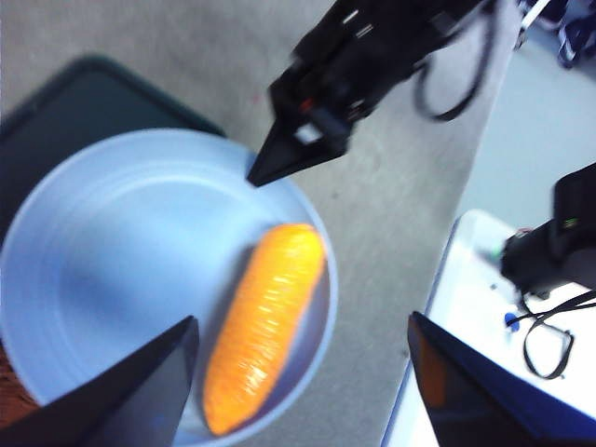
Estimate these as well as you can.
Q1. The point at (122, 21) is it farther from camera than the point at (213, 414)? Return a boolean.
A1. true

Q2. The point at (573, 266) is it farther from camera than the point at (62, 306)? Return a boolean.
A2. true

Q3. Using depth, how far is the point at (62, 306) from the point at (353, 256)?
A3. 249 mm

